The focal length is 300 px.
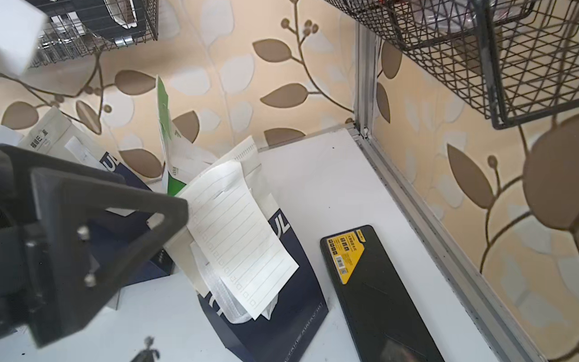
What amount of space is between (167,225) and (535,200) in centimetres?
35.5

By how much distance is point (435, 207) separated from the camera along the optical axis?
510 mm

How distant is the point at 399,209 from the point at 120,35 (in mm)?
517

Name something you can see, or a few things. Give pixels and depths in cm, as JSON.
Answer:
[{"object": "receipt", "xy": [237, 239], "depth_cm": 27.4}]

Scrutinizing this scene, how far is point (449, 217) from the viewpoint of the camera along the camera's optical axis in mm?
479

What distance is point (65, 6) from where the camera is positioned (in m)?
0.380

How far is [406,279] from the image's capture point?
1.515 ft

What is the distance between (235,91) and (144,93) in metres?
0.192

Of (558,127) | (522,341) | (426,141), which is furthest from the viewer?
(426,141)

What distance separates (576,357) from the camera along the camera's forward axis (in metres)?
0.322

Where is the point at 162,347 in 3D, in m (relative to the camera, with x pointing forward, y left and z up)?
(0.430, 0.192, -0.232)

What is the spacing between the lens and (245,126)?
2.364 feet

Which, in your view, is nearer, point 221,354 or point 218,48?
point 221,354

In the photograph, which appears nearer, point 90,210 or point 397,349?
point 397,349

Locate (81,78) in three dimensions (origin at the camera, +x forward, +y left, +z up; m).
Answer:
(0.573, 0.410, 0.187)

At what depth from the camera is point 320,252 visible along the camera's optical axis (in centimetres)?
51.7

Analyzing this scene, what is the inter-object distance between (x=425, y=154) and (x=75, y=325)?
0.497m

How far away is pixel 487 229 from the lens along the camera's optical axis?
1.333 ft
